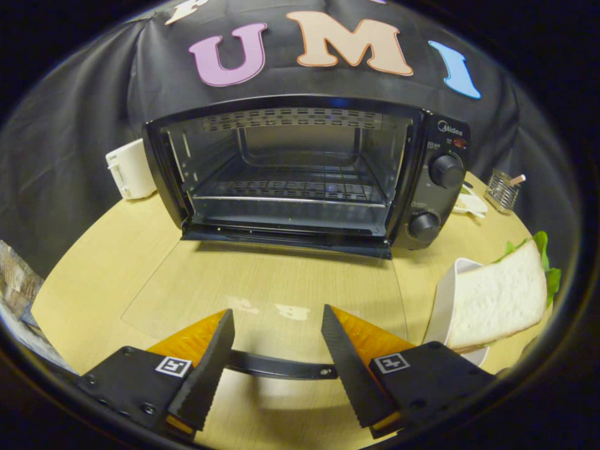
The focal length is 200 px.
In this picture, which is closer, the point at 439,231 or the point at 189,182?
the point at 439,231

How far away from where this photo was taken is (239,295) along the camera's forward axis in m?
0.198

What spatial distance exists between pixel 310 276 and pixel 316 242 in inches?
1.75

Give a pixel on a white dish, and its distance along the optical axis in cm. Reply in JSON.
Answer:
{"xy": [443, 299], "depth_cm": 16.8}

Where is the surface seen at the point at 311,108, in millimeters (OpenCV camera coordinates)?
(12, -109, 141)

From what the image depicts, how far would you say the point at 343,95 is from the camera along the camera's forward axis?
0.430ft

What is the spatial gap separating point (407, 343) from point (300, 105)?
0.200 meters

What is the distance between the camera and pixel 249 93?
0.512 metres

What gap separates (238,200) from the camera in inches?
9.20

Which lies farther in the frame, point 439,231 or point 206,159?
point 206,159

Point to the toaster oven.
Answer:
[309,172]

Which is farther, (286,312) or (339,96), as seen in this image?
(286,312)

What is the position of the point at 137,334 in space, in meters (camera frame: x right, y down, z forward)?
(-0.180, 0.140, 0.141)

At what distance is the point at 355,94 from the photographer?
480 millimetres

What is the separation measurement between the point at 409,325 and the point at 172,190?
31.2 centimetres

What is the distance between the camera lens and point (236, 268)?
0.744 feet

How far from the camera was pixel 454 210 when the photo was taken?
1.080ft

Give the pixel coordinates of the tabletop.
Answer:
(95,275)

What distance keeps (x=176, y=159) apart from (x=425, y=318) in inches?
13.59

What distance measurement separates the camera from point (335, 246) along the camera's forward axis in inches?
8.83
